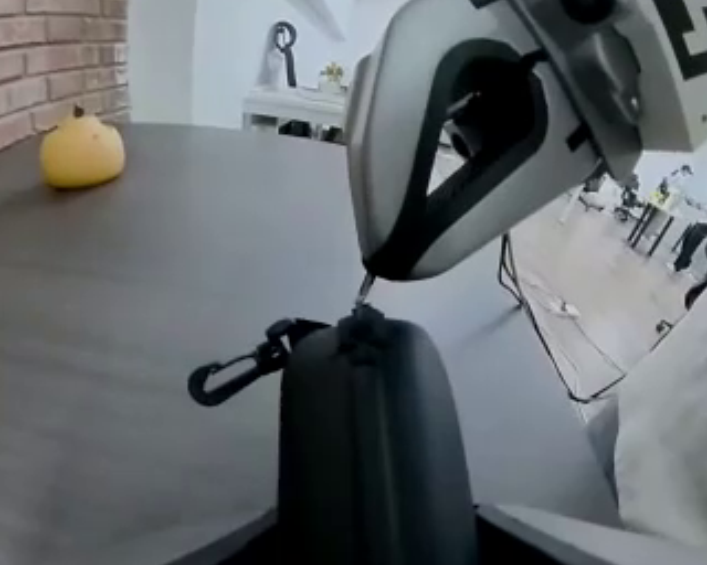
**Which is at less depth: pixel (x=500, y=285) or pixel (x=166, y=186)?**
Pixel (x=500, y=285), it seems.

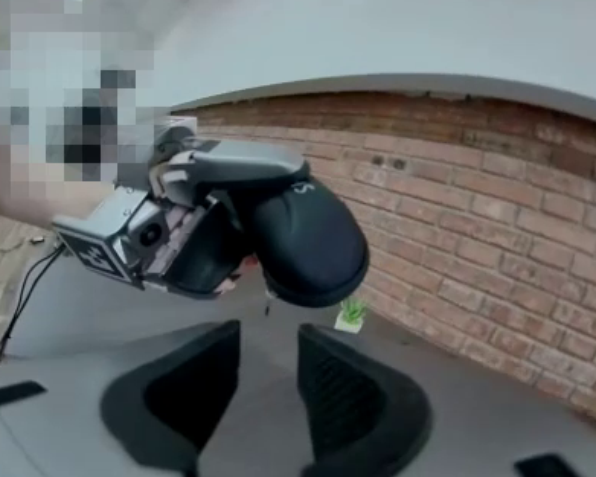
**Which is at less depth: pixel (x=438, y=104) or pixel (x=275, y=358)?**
Pixel (x=275, y=358), it seems.

